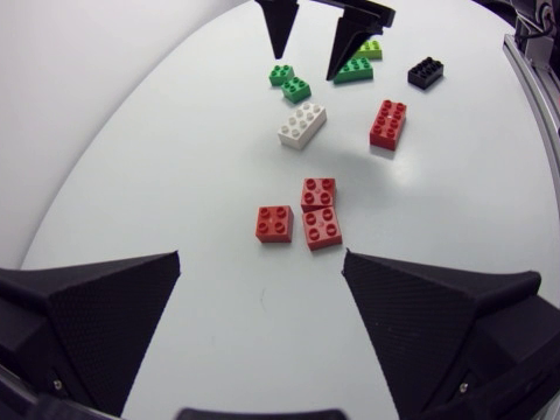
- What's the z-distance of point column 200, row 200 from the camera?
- 318 mm.
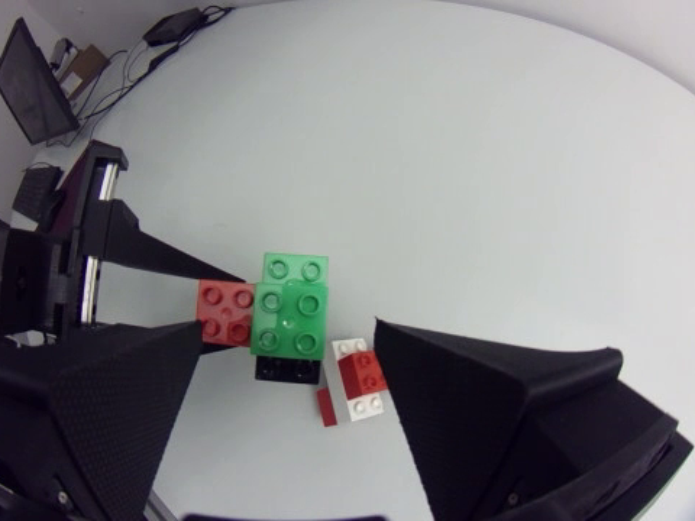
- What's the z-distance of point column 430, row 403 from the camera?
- 81 mm.
